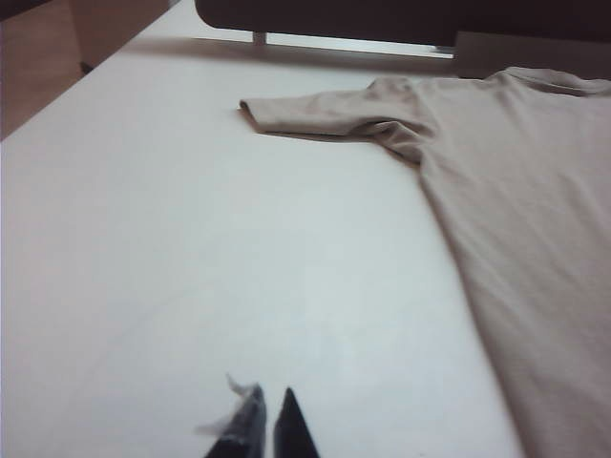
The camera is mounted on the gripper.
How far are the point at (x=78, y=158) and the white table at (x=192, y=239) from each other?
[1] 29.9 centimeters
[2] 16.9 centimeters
[2]
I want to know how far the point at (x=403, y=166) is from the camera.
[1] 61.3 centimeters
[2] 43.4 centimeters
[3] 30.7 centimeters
[2]
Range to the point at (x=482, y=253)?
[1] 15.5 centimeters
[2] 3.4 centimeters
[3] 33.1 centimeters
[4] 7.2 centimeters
[3]
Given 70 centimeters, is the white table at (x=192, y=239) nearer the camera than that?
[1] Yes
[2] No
[1]
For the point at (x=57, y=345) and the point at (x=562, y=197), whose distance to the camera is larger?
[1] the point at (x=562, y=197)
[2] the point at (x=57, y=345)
[1]
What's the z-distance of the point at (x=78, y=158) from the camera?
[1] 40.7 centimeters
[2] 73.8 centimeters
[1]
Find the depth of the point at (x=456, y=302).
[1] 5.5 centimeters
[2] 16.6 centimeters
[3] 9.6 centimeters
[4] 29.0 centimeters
[4]
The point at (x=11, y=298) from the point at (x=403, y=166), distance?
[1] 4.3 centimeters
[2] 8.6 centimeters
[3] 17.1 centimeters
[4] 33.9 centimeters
[4]
